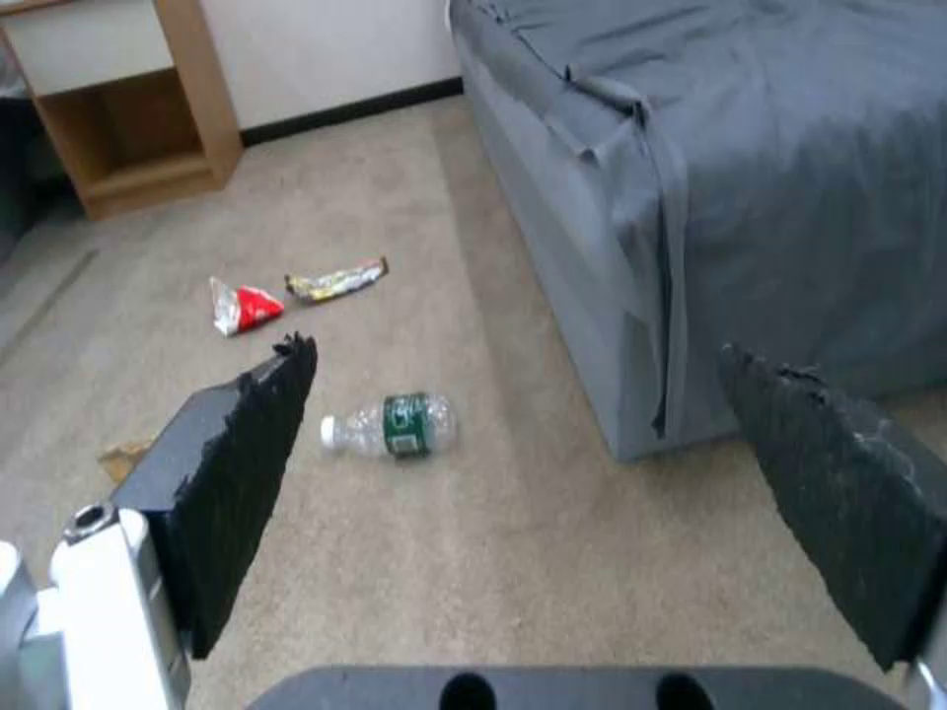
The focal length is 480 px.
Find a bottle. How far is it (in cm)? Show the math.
Location: (412, 425)
Endpoints: (321, 436), (455, 420)
Apparent span = √((455 − 321)² + (436 − 420)²) = 135 px
Physical span ≈ 18.1 cm
Depth = focal length × physical span / apparent span = 480 × 18.1 / 135 = 64.4 cm
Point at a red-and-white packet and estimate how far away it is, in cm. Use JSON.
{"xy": [241, 309], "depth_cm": 89.5}
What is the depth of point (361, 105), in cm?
173.7
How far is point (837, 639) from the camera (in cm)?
42.7
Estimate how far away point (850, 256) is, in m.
0.417
